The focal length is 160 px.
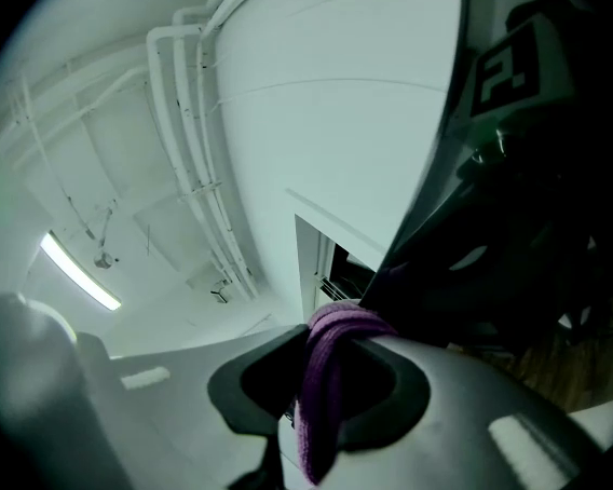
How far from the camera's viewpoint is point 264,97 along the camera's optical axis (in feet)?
1.98

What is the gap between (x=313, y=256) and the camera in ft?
4.14

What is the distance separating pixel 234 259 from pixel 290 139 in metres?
1.90

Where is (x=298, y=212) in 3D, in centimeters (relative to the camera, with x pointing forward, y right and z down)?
(83.1, -4.3, -16.9)

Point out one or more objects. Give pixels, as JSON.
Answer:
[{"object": "dark screen", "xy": [514, 247]}, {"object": "cloth", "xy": [325, 383]}]

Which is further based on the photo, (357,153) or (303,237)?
(303,237)

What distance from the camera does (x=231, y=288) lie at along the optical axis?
287.0 centimetres

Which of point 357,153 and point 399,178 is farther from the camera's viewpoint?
point 357,153

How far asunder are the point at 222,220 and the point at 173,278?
173.4 cm

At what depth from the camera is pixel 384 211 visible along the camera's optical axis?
0.47 meters

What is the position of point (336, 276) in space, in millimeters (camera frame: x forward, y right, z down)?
(1426, 262, 285)

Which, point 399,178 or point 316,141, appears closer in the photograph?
point 399,178

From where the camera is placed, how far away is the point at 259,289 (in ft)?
9.92

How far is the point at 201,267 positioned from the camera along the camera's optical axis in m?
2.67

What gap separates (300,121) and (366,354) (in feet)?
2.31

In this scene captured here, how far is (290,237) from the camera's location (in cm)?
109.0

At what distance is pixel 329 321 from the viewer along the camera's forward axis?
90 millimetres

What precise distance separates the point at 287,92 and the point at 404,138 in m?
0.49
